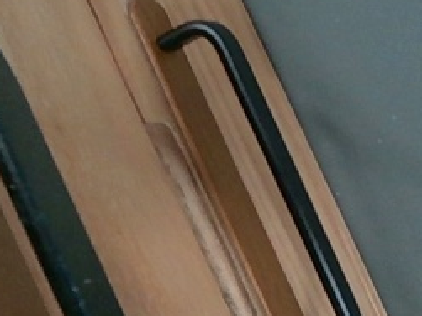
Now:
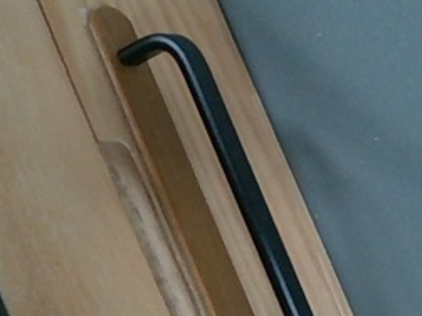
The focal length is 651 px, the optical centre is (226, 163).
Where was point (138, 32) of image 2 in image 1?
[173, 21]
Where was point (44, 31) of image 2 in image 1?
[91, 20]
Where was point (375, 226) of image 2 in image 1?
[394, 201]
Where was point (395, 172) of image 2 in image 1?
[413, 149]
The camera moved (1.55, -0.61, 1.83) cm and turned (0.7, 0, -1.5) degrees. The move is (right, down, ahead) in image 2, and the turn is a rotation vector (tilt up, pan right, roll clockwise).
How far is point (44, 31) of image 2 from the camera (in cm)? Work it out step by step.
Match in image 1: (91, 20)
Lens distortion: small
Without the rotation = (91, 20) rotated by (-0.7, 0, 1.5) degrees = (95, 25)
Shift in x = 95 - 44 = 51 px
Pixels from centre = 95 - 226 = -131 px
Depth = (focal length * move right - pixels from centre * move ahead) / shift = (651 * 1.55 - (-131) * 1.83) / 51 = (1009.05 - (-239.73)) / 51 = 1248.78 / 51 = 24.5 cm
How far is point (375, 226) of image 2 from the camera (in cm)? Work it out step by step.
Match in image 1: (394, 201)
Lens distortion: small
Without the rotation = (394, 201) rotated by (-0.7, 0, 1.5) degrees = (393, 213)
Shift in x = 393 - 375 = 18 px
Pixels from centre = 393 - 226 = 167 px
Depth = (focal length * move right - pixels from centre * move ahead) / shift = (651 * 1.55 - 167 * 1.83) / 18 = (1009.05 - 305.61) / 18 = 703.44 / 18 = 39.1 cm
